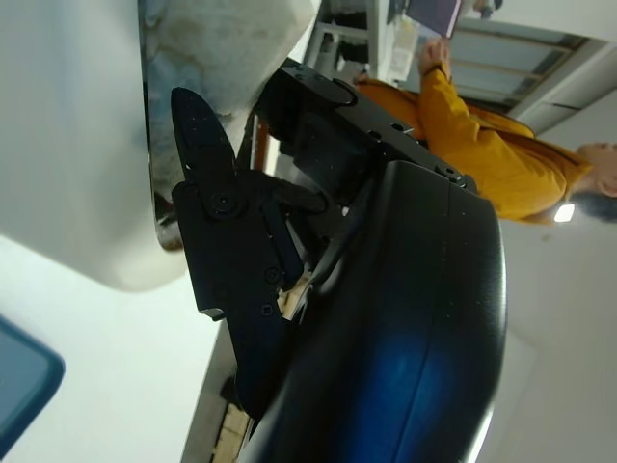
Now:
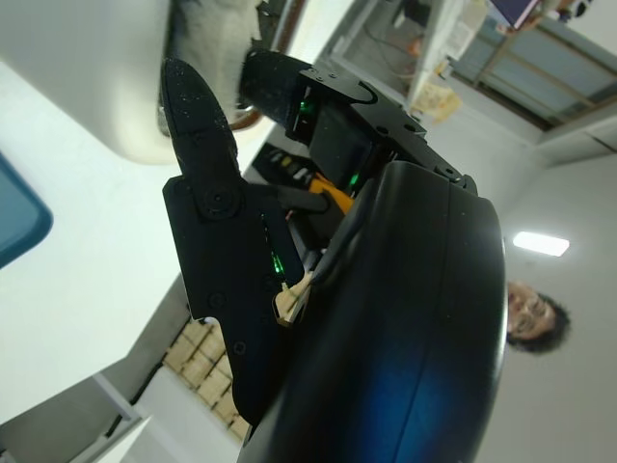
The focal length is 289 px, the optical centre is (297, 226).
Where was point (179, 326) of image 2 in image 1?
[219, 420]
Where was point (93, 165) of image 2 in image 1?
[95, 290]
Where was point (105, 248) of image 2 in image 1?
[126, 371]
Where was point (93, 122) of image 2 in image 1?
[85, 265]
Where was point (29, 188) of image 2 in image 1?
[33, 338]
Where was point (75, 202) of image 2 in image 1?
[84, 334]
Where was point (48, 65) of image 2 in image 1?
[21, 215]
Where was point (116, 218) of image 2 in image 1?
[130, 335]
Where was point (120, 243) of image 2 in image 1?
[140, 360]
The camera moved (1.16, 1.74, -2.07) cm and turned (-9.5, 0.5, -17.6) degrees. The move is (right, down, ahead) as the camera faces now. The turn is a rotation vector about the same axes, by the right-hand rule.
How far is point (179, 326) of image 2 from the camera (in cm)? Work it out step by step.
In image 1: (219, 420)
Lens distortion: small
Without the rotation = (219, 420) rotated by (9.5, -0.5, 17.6) degrees = (179, 329)
Shift in y = 329 − 326 = 3 px, too small to triangulate
Depth by eye ≈ 361.9 cm
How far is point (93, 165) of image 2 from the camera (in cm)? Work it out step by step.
In image 1: (95, 290)
Lens distortion: small
Without the rotation = (95, 290) rotated by (9.5, -0.5, 17.6) degrees = (90, 178)
Shift in y = 178 − 165 = 13 px
Pixels from centre = 178 − 226 = -48 px
Depth = (focal length × move down − pixels from centre × move ahead) / shift = (289 × 1.74 − (-48) × (-2.07)) / 13 = (502.86 − 99.36) / 13 = 403.5 / 13 = 31.0 cm
